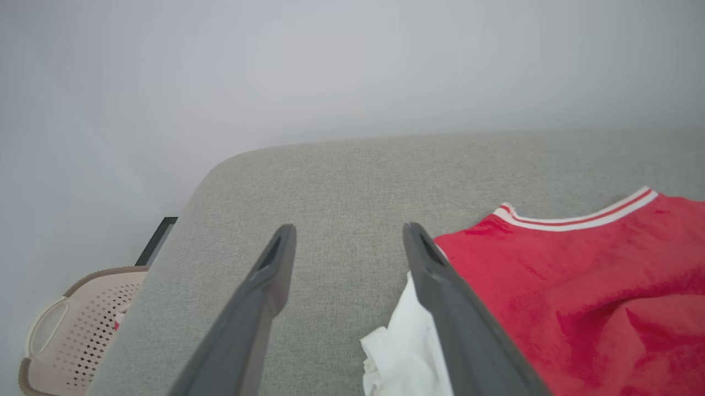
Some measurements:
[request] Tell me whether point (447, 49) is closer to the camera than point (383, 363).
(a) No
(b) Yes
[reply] a
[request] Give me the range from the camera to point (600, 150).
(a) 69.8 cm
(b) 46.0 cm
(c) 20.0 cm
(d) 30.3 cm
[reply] d
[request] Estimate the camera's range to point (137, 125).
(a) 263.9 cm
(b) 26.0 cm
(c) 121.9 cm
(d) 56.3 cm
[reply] d
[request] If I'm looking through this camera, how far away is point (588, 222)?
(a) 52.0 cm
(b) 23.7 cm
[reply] b
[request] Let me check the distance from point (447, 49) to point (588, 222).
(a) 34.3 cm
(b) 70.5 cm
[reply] a
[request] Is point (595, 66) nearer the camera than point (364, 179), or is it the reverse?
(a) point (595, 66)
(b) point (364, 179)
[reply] b
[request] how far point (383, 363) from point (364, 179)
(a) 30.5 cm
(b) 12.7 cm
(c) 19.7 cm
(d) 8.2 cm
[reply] c
